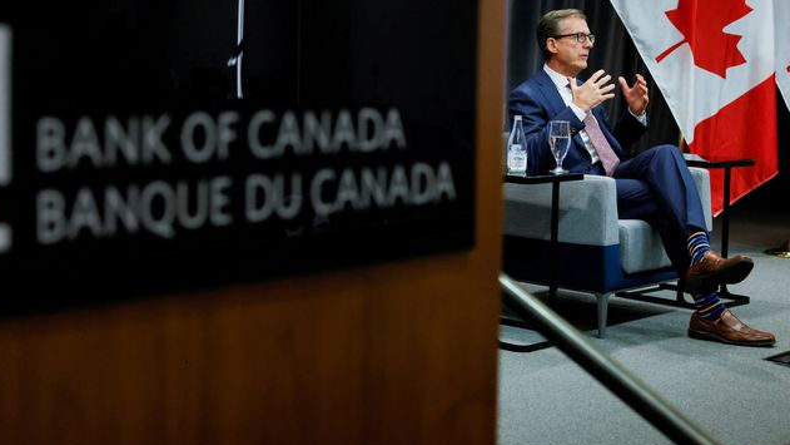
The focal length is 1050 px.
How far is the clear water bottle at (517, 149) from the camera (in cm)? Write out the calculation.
Opposite edges: (516, 115), (516, 176)
Real size ~ 21.8 cm
Size in the image = 176 - 115 = 61 px
Depth = focal length * real size / size in the image = 1050 * 21.8 / 61 = 375.2 cm
